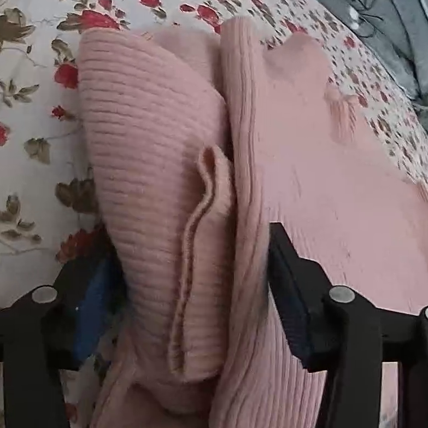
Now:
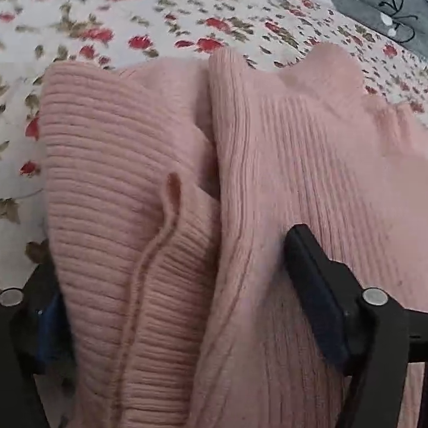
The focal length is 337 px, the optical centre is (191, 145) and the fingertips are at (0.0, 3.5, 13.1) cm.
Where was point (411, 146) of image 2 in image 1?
[354, 137]
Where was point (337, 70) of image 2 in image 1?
[310, 59]
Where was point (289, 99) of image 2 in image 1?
[272, 81]
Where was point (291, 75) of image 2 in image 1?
[273, 57]
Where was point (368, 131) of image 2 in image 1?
[324, 119]
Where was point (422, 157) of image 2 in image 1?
[361, 149]
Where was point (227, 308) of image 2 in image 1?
[245, 268]
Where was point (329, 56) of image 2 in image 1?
[305, 45]
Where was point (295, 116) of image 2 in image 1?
[276, 97]
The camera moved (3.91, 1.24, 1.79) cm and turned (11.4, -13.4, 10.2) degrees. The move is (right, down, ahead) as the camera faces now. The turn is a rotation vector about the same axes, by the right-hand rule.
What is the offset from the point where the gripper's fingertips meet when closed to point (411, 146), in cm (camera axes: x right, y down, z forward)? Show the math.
In image 1: (354, 137)
Lens distortion: too large to triangulate
Estimated depth: about 21.0 cm
Right of the camera: about 16.2 cm
Down from the camera: about 0.1 cm
Offset = (right, down, depth) - fingertips = (16.2, 0.1, 21.0) - (0.0, 3.5, 13.1) = (16.2, -3.4, 7.9) cm
Between the fingers? no
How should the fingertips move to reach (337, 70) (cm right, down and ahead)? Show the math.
In image 1: (310, 59)
Lens distortion: too large to triangulate
Estimated depth: about 20.7 cm
Right of the camera: about 9.8 cm
Down from the camera: about -5.0 cm
Offset = (right, down, depth) - fingertips = (9.8, -5.0, 20.7) - (0.0, 3.5, 13.1) = (9.8, -8.5, 7.6) cm
Between the fingers? no
